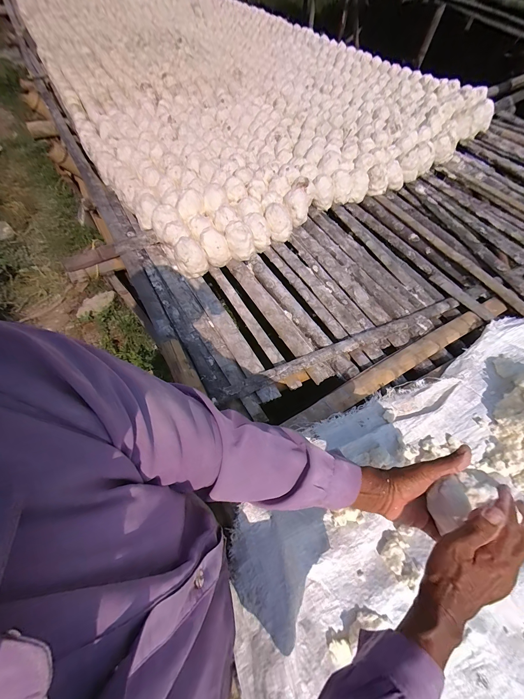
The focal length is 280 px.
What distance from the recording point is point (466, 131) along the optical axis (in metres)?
1.168

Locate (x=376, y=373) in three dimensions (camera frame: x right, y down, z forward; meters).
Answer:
(0.271, 0.057, 0.663)

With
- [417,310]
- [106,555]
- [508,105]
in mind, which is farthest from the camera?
[508,105]

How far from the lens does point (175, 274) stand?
80.1 centimetres

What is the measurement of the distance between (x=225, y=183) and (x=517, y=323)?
90.1 cm

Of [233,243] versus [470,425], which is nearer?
[470,425]

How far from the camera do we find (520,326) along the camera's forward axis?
692mm

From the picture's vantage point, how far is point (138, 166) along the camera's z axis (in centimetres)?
96.7

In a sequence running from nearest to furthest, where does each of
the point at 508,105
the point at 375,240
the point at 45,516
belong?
the point at 45,516, the point at 375,240, the point at 508,105

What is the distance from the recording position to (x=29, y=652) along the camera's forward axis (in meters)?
0.088

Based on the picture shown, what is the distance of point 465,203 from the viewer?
1.032 meters

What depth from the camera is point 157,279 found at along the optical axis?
2.535 ft

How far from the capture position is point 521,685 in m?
0.393

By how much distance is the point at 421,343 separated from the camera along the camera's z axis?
27.76 inches

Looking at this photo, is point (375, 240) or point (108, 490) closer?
point (108, 490)

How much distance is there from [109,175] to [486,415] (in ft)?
4.219

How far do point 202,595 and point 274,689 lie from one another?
0.914 ft

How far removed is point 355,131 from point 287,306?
0.899 m

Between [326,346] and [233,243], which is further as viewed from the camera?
[233,243]

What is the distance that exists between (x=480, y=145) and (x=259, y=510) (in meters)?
1.681

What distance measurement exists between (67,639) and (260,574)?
0.382m

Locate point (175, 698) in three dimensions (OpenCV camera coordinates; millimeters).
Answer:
(-52, 212, 170)

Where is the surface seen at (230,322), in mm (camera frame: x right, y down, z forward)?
(-80, -68, 715)
